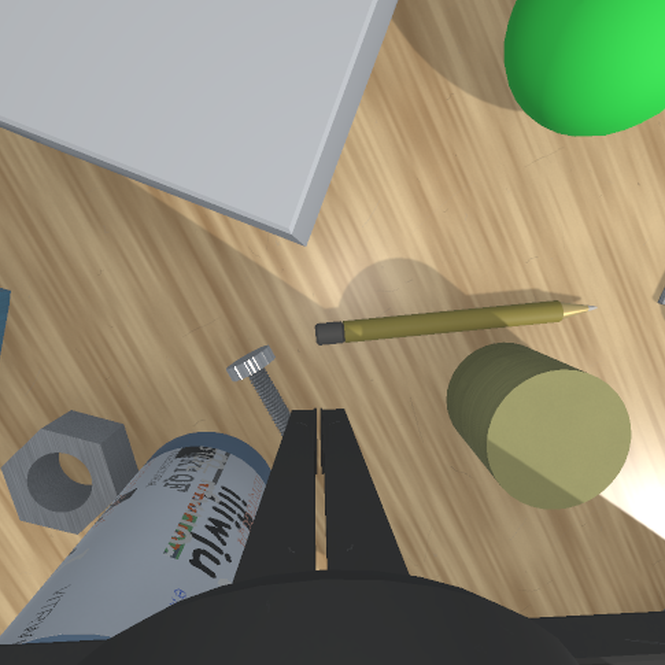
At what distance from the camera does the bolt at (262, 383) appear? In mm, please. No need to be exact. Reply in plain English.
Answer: Along the camera's viewing axis, the bolt at (262, 383) is 172 mm out.
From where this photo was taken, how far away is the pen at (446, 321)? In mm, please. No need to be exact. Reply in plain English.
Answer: The distance between the lens and the pen at (446, 321) is 174 mm.
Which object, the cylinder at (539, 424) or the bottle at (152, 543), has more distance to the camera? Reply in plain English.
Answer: Checking the cylinder at (539, 424) against the bottle at (152, 543), the farther from the camera turns out to be the cylinder.
